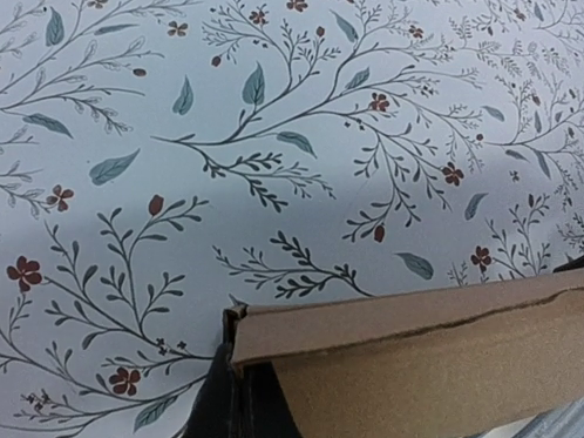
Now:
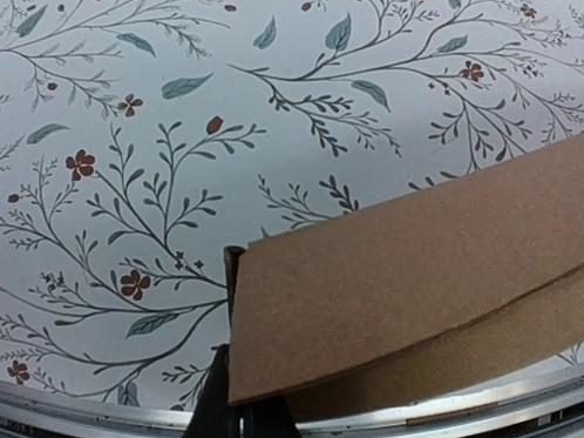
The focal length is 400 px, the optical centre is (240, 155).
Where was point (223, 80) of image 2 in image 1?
[152, 155]
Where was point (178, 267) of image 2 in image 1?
[163, 353]
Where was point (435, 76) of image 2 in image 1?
[349, 114]
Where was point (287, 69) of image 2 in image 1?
[213, 133]
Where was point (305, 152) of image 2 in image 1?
[250, 214]
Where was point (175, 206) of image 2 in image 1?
[140, 295]
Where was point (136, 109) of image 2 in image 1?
[68, 201]
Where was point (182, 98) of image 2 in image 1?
[114, 181]
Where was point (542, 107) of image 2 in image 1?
[442, 122]
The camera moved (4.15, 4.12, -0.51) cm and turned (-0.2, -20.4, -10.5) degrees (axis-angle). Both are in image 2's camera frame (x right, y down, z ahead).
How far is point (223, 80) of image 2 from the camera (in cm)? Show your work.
Same point in image 1: (152, 155)
Lens distortion: small
Corrected for the turn = (152, 155) rotated by (0.2, 20.4, 10.5) degrees = (297, 151)
Shift in x = 297 - 223 = 74 px
Pixels from centre = 297 - 240 = 57 px
Depth = (focal length * move right - pixels from centre * move ahead) / shift = (400 * 4.15 - 57 * (-0.51)) / 74 = (1660 - (-29.07)) / 74 = 1689.07 / 74 = 22.8 cm
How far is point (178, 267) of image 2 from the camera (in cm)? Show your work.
Same point in image 1: (163, 353)
Lens distortion: too large to triangulate
Depth by eye ≈ 19.7 cm
